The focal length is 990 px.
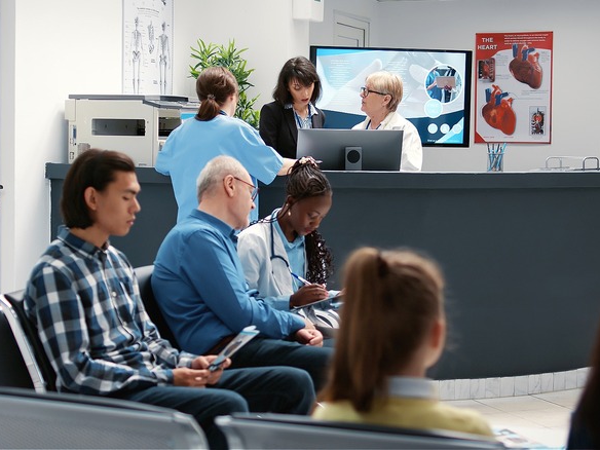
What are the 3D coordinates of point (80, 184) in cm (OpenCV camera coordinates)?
(-58, -11, 259)

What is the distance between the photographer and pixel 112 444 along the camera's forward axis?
4.98ft

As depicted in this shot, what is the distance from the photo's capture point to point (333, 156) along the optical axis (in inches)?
192

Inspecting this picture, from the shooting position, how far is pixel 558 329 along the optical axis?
16.6ft

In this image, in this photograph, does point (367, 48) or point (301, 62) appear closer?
point (301, 62)

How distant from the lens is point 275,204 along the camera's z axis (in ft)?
16.1

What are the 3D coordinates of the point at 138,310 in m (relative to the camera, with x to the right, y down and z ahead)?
(-0.45, 0.24, 2.77)

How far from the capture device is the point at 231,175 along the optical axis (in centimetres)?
321

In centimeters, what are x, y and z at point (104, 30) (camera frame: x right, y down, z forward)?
(-117, -117, 591)

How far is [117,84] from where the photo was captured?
6.08 meters

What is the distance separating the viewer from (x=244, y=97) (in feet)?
23.2

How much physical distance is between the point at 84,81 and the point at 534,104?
17.1 feet

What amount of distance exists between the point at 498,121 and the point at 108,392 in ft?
25.2

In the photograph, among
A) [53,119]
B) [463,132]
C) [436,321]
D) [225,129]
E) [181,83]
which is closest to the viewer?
[436,321]

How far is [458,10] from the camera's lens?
9733 mm

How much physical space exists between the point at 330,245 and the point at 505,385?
1.15 meters

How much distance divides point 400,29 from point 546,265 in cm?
535

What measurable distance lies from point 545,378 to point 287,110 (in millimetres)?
1932

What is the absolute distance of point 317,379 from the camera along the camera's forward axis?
3182 mm

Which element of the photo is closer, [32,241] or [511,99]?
[32,241]

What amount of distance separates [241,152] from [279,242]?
1.13 metres

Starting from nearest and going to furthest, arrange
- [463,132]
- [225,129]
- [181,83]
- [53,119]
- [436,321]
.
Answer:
1. [436,321]
2. [225,129]
3. [53,119]
4. [181,83]
5. [463,132]
